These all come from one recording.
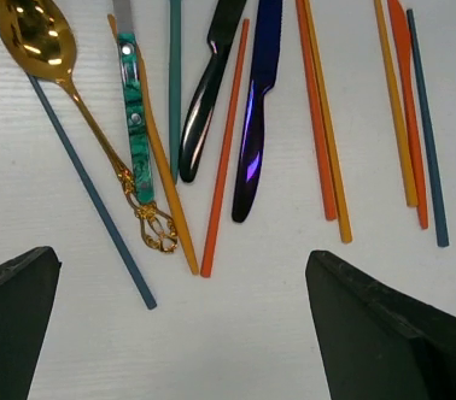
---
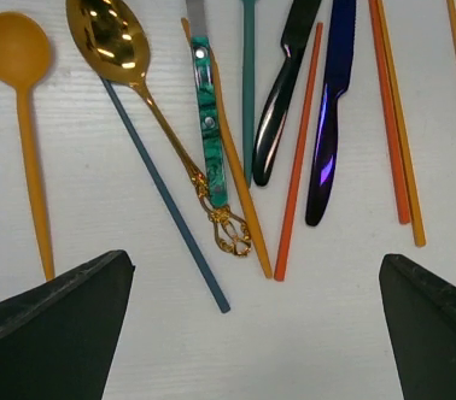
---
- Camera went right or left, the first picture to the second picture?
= left
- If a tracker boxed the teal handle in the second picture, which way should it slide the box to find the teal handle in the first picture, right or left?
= left
